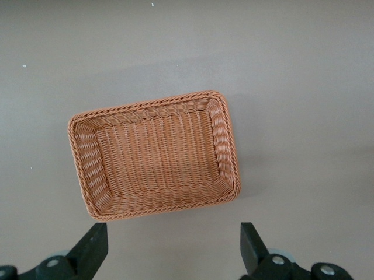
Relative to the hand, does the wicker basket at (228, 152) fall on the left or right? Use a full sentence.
The wicker basket at (228, 152) lies to the gripper's right.

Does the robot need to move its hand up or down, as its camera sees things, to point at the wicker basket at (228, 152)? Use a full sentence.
In the gripper's camera frame, the direction toward the wicker basket at (228, 152) is up.

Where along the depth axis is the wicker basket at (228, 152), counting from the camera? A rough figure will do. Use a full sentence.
The photo places the wicker basket at (228, 152) at a depth of 19 inches.

